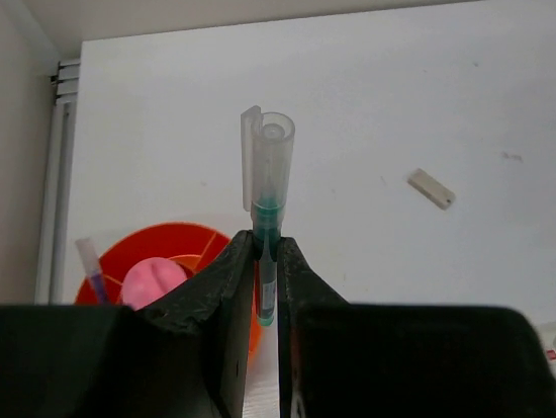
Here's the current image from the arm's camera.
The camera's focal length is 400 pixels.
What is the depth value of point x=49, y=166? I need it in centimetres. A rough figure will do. 52 centimetres
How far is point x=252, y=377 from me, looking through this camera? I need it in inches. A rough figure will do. 15 inches
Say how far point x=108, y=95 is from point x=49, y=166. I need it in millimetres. 122 millimetres
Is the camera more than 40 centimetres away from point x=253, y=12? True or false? true
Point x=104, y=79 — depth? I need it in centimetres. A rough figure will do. 55 centimetres
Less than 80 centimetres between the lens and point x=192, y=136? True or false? true
